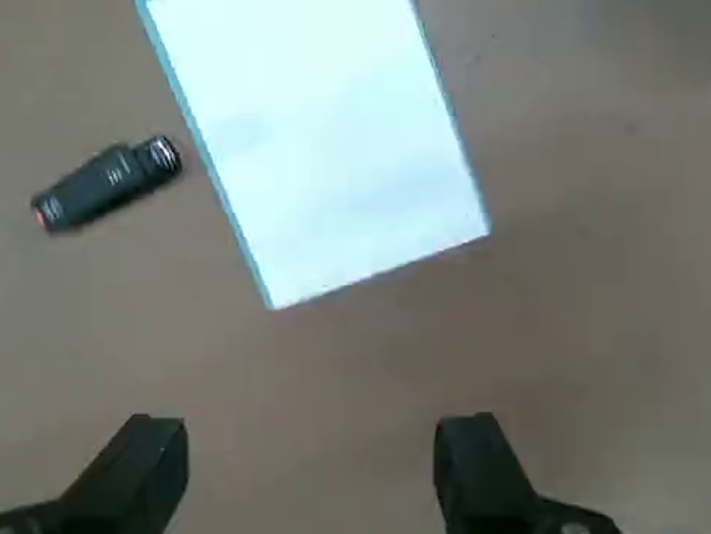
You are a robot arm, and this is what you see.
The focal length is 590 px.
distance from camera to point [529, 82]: 49.4 cm
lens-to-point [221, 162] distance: 52.4 cm
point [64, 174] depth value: 53.6 cm
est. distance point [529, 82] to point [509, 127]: 4.1 cm
